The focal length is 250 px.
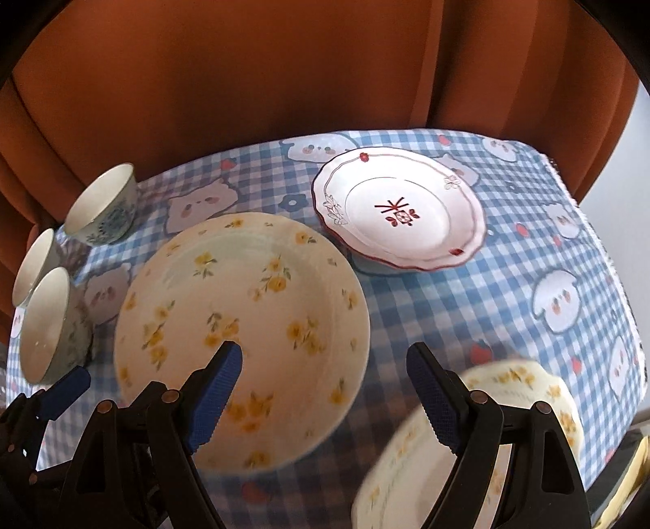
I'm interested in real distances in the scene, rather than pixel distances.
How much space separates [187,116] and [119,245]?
0.649 feet

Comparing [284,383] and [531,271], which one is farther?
[531,271]

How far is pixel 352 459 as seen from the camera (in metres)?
0.142

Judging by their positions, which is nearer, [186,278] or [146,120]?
[186,278]

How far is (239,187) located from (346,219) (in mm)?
148

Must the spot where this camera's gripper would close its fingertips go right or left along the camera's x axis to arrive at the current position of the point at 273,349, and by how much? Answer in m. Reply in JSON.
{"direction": "left", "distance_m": 0.037}

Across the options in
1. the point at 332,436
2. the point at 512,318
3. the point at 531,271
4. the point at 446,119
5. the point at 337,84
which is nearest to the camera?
the point at 332,436

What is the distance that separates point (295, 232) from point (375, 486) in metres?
0.190

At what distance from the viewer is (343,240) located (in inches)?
7.60

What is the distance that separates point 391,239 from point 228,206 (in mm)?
185

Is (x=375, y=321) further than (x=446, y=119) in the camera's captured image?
No

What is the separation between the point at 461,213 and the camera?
0.227 metres

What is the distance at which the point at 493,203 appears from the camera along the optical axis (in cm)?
26.8

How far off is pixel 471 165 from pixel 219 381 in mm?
413

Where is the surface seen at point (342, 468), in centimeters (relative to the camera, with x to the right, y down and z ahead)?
(1.4, 13.3, 13.9)

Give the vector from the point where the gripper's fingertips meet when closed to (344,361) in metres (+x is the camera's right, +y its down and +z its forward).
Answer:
(0.012, 0.015, 0.019)

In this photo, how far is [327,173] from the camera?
240mm

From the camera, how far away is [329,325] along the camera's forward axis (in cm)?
16.3

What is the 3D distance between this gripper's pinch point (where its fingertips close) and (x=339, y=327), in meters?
0.032

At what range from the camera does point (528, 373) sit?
133mm

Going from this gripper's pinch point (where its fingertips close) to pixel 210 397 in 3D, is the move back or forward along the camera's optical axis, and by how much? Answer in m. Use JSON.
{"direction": "back", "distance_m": 0.054}

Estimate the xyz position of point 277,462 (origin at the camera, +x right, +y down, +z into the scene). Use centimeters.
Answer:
(-2.7, 10.7, 11.6)

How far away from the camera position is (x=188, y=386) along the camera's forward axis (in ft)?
0.245

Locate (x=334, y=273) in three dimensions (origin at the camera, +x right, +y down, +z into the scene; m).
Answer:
(0.009, -0.004, 0.179)

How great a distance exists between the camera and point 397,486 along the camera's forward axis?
118mm

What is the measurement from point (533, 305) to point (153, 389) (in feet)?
1.023

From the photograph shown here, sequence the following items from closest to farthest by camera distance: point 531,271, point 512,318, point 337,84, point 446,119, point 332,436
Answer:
point 332,436
point 512,318
point 531,271
point 337,84
point 446,119
